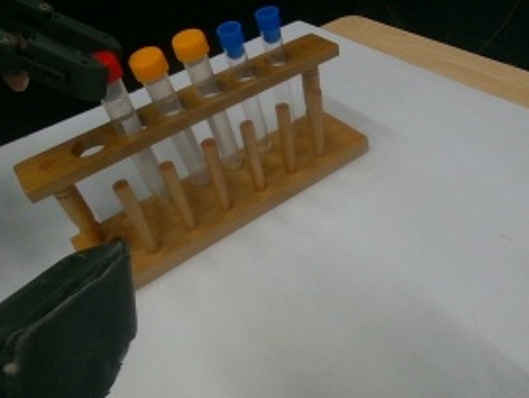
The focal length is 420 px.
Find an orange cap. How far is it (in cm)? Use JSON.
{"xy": [146, 63], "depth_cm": 25.4}
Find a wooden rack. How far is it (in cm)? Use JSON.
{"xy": [169, 228], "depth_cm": 30.7}
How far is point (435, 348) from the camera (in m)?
0.238
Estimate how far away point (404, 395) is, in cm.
22.2
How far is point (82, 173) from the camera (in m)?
0.252
